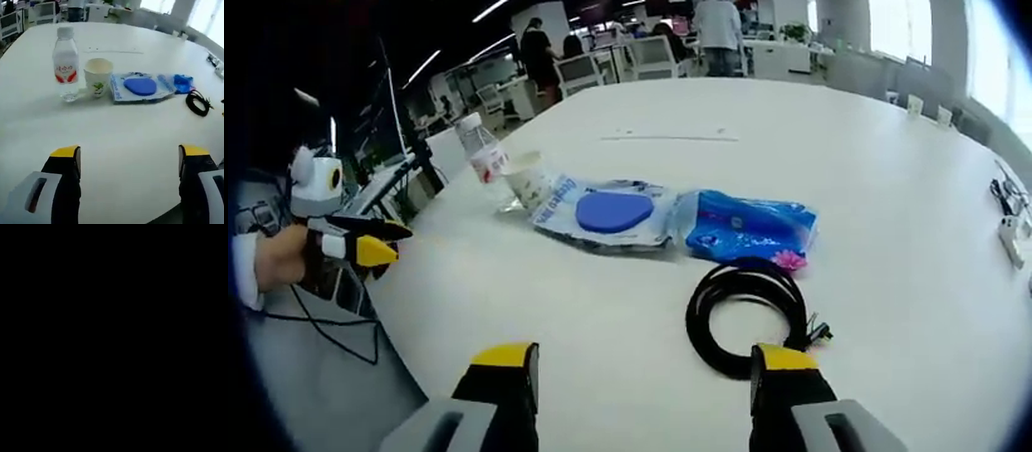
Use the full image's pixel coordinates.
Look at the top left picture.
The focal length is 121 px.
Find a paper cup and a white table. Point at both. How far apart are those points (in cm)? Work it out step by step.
Paper cup: pixel (98, 77), depth ≈ 25.1 cm
White table: pixel (119, 126), depth ≈ 26.2 cm
Gap across the image ≈ 11.7 cm
Depth gap = 26.2 - 25.1 = 1.1 cm
Distance = √(gap across the image² + depth gap²) = √(11.7² + 1.1²) = 11.8 cm
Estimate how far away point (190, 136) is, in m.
0.281
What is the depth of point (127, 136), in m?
0.249
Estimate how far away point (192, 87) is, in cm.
44.2
